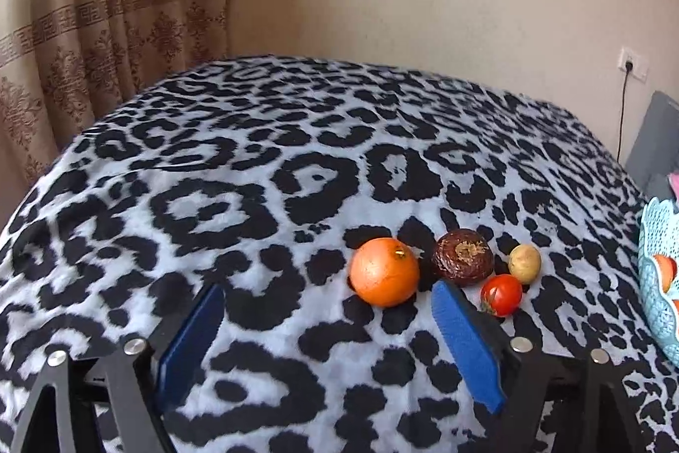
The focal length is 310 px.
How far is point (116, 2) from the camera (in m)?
0.45
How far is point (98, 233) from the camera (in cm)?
18.1
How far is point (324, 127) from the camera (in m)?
0.30
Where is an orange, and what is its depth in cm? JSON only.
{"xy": [384, 270], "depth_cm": 15.5}
